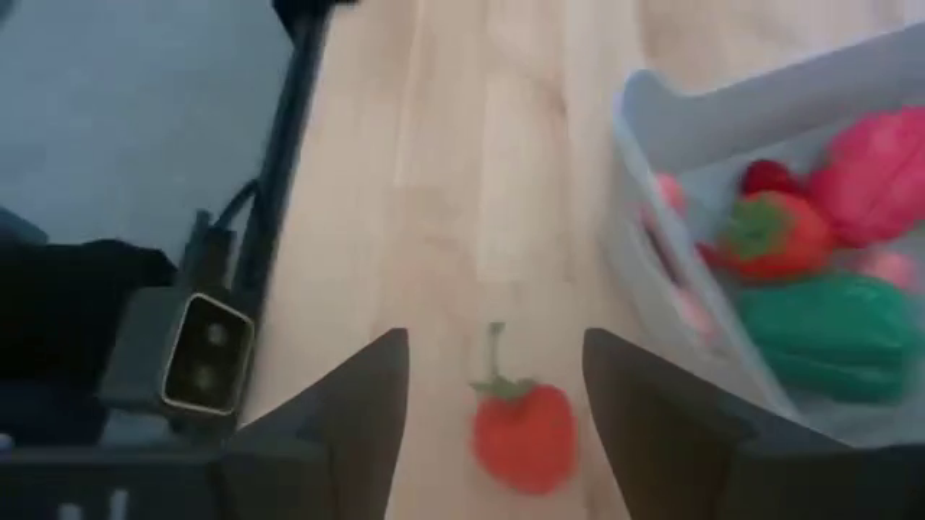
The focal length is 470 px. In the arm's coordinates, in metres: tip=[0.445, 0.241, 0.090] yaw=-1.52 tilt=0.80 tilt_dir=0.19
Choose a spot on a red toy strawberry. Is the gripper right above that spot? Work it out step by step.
Red toy strawberry: at (525, 423)
Going straight down, the gripper lands at: (516, 391)
Gap right in the image ~ 0.002 m
Gap up in the image ~ -0.011 m
Image right, in the arm's axes = (cos(yaw), sin(yaw)) = (cos(-1.52), sin(-1.52)) = (0.051, -0.999)
Image up, in the arm's axes = (-sin(yaw), cos(yaw)) = (0.999, 0.051)
Move = gap right * image right + gap up * image up = 0.002 * (0.051, -0.999) + (-0.011) * (0.999, 0.051) = (-0.011, -0.003) m
Goal = tip + move = (0.445, 0.241) + (-0.011, -0.003) = (0.434, 0.238) m
Distance to move = sqrt((-0.011)**2 + (-0.003)**2) = 0.011 m
Lined up (within 0.02 m)? 0.011 < 0.02, so yes
